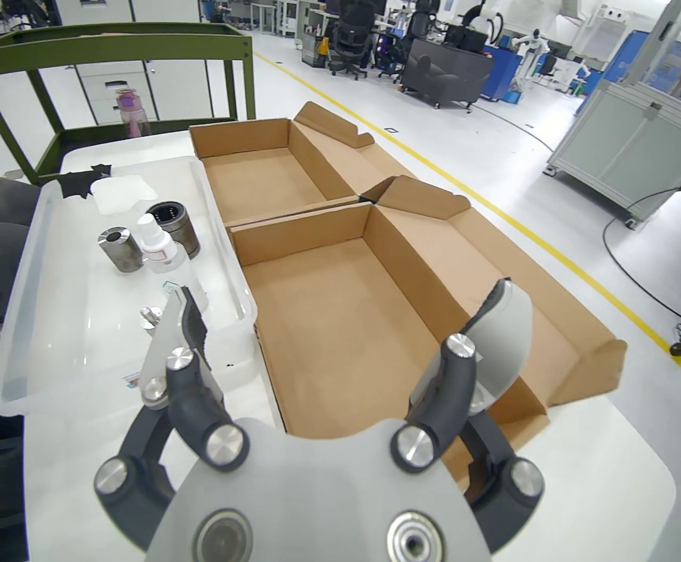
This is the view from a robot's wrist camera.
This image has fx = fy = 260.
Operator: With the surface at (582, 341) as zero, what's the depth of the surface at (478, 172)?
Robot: ~70.4 inches
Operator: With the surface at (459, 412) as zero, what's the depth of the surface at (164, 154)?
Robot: ~18.7 inches
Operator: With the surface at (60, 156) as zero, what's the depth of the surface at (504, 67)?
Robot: ~109.4 inches
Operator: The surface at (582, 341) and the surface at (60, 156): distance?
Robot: ~58.8 inches
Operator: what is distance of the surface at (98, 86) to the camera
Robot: ~55.3 inches
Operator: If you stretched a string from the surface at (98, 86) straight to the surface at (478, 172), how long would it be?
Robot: ~109.6 inches
